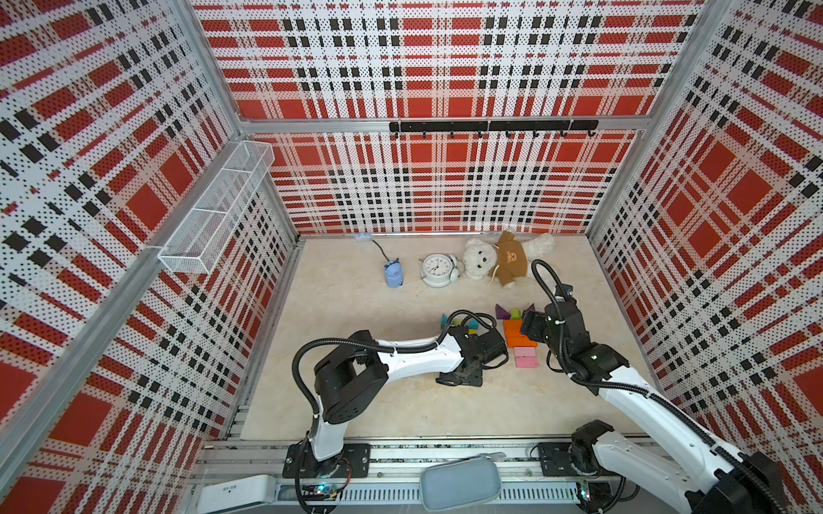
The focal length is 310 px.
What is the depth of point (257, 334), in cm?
102.2
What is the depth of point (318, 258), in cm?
116.3
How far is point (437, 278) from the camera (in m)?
1.059
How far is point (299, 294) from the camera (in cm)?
106.7
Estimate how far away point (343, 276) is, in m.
1.108
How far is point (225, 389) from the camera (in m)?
0.860
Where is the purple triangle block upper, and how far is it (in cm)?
(500, 314), 98.7 cm
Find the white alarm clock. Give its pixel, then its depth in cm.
(439, 270), 107.0 cm
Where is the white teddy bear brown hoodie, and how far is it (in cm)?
(508, 260), 105.5 cm
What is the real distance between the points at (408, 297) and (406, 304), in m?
0.024
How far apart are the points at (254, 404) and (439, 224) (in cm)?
85.6
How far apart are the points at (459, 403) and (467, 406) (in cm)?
2.1
